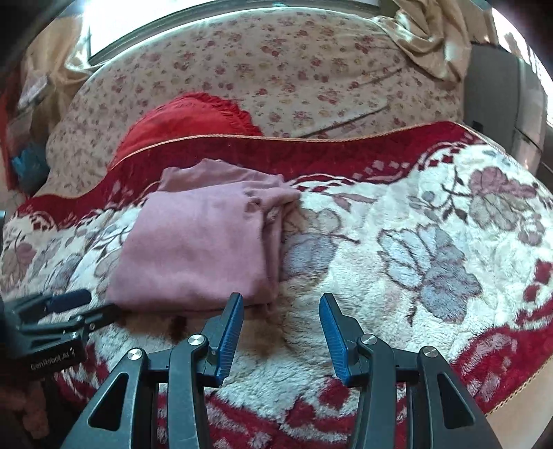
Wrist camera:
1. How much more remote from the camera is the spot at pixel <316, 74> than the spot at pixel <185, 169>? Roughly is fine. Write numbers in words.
one hundred ten millimetres
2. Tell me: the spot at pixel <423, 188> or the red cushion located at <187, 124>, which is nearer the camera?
the spot at pixel <423, 188>
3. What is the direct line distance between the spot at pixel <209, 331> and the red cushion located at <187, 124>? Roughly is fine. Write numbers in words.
four hundred thirty-eight millimetres
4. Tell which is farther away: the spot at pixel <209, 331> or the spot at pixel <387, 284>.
the spot at pixel <387, 284>
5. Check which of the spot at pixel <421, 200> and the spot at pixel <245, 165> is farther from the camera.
the spot at pixel <245, 165>
